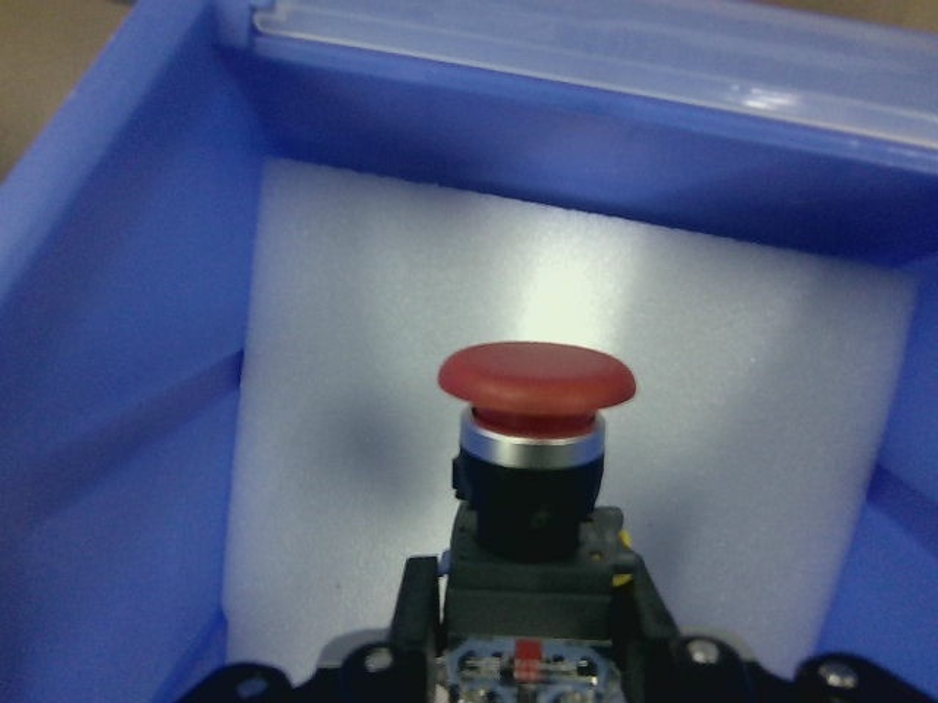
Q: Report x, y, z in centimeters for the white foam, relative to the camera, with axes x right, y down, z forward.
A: [7.8, 0.0, 18.2]
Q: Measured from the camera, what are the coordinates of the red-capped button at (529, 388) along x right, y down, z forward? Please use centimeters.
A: [1.1, 0.7, 13.3]
